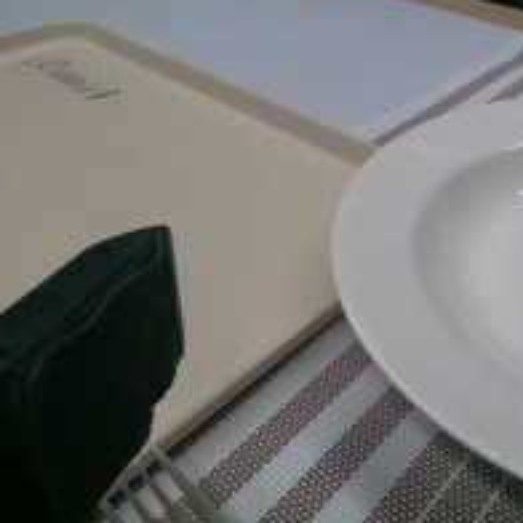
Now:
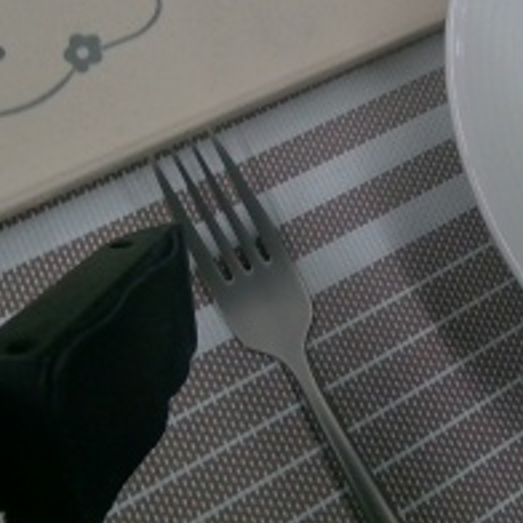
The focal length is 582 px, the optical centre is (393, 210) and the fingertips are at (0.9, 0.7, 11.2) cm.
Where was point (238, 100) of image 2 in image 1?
[183, 415]
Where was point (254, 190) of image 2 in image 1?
[214, 507]
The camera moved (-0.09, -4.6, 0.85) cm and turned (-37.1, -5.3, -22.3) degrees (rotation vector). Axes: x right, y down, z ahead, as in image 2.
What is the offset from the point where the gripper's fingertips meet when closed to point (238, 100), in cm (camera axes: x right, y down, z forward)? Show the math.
Same point in image 1: (183, 415)
Lens distortion: small
Corrected for the turn = (183, 415) rotated by (37.1, 5.3, 22.3) degrees = (251, -53)
Shift in y = -53 − 100 = -153 px
Pixels from centre = -53 − 210 = -263 px
Depth = (focal length × move down − pixels from centre × move ahead) ÷ shift = (582 × (-4.6) − (-263) × 0.85) ÷ (-153) = (-2677.2 − (-223.55)) ÷ (-153) = -2453.65 ÷ (-153) = 16.0 cm
Right of the camera = (x − centre x) × depth ÷ focal length = (238 − 393) × 16.0 ÷ 582 = -4.3 cm
Down from the camera = (y − centre y) × depth ÷ focal length = (100 − 210) × 16.0 ÷ 582 = -3.0 cm
Offset = (right, down, depth) − fingertips = (-4.3, -3.0, 16.0) − (0.9, 0.7, 11.2) = (-5.2, -3.7, 4.8) cm
Between the fingers? no
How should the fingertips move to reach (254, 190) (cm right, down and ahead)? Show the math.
Same point in image 1: (214, 507)
Lens distortion: small
Corrected for the turn = (214, 507) rotated by (37.1, 5.3, 22.3) degrees = (262, 42)
Shift in y = 42 − 190 = -148 px
Pixels from centre = 42 − 210 = -168 px
Depth = (focal length × move down − pixels from centre × move ahead) ÷ shift = (582 × (-4.6) − (-168) × 0.85) ÷ (-148) = (-2677.2 − (-142.8)) ÷ (-148) = -2534.4 ÷ (-148) = 17.1 cm
Right of the camera = (x − centre x) × depth ÷ focal length = (254 − 393) × 17.1 ÷ 582 = -4.1 cm
Down from the camera = (y − centre y) × depth ÷ focal length = (190 − 210) × 17.1 ÷ 582 = -0.6 cm
Offset = (right, down, depth) − fingertips = (-4.1, -0.6, 17.1) − (0.9, 0.7, 11.2) = (-5.0, -1.3, 5.9) cm
Between the fingers? no
